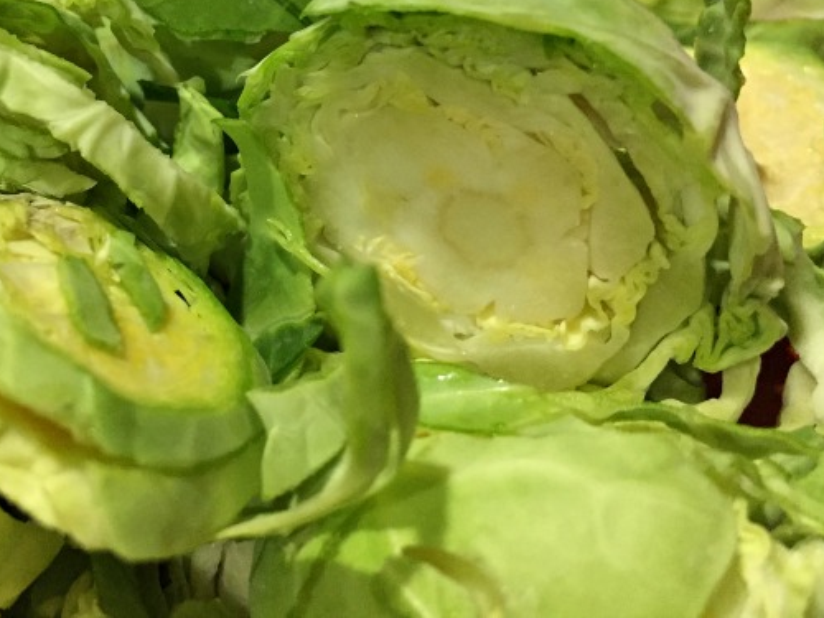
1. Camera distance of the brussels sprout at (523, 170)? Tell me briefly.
Seen from the camera, the brussels sprout at (523, 170) lies at a depth of 12.6 centimetres.
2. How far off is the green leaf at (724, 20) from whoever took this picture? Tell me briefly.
From the lens, the green leaf at (724, 20) is about 13.0 centimetres away.
